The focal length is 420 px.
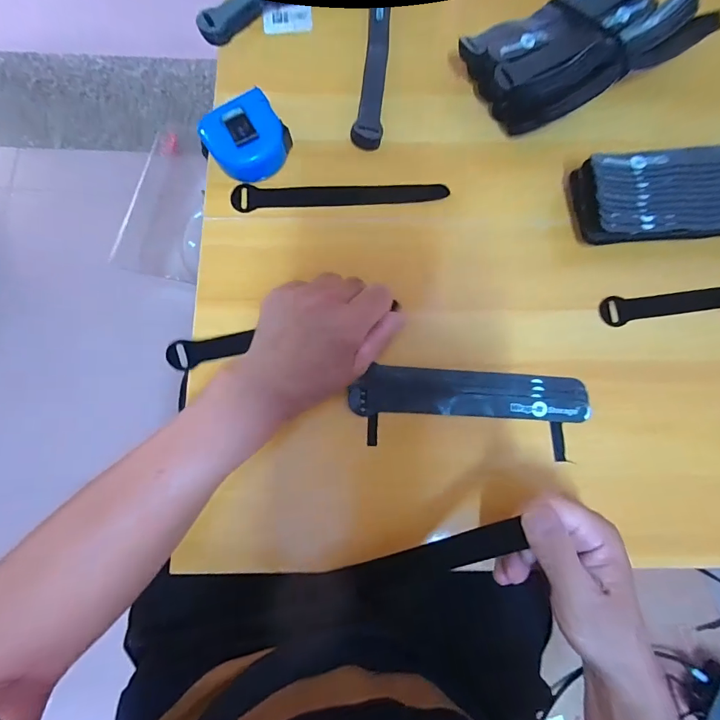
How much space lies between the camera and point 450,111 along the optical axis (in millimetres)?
393

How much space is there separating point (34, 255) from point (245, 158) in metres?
1.061

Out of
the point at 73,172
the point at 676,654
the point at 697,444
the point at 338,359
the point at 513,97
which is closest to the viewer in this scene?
the point at 338,359

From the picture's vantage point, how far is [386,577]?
18.13 inches

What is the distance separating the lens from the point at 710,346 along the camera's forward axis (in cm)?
48.5

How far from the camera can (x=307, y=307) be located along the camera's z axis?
0.304 m

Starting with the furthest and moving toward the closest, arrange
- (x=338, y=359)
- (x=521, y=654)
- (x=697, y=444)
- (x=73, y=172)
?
(x=73, y=172)
(x=697, y=444)
(x=521, y=654)
(x=338, y=359)

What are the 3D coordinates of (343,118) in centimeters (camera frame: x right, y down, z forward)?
(-1.5, -24.2, 40.7)

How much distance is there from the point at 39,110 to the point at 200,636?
45.11 inches

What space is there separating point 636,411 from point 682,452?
0.242ft

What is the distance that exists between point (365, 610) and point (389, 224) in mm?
391

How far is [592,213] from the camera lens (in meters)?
0.337

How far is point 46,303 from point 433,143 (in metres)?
1.267

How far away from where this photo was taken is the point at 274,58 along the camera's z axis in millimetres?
409

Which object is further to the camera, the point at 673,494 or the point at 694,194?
the point at 673,494

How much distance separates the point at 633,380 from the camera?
0.577 metres

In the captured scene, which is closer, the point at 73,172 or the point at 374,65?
the point at 374,65

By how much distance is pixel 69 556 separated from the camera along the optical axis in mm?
280

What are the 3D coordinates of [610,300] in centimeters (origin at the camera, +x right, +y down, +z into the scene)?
(22.6, -5.5, 36.1)

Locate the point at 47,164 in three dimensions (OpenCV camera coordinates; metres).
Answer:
(-0.724, -0.462, 1.014)

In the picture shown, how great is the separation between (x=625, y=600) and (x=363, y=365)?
22.9 cm

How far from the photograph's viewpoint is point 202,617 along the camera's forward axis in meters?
0.440

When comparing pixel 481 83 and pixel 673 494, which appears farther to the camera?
pixel 673 494
